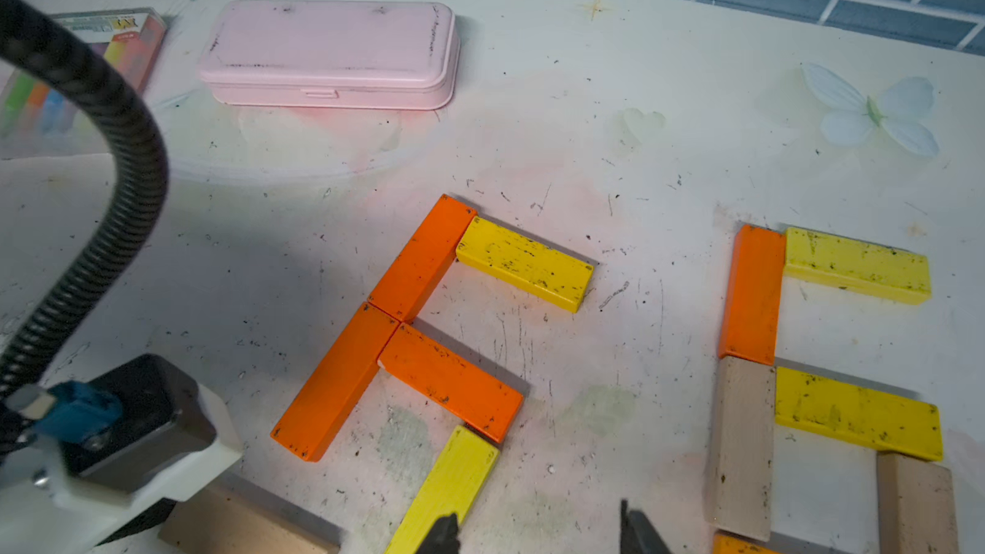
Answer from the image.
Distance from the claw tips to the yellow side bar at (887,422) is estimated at 24.7 cm.
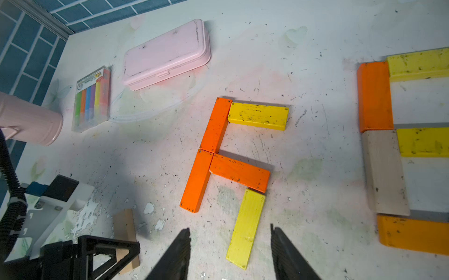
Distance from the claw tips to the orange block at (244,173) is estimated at 13.8 cm.
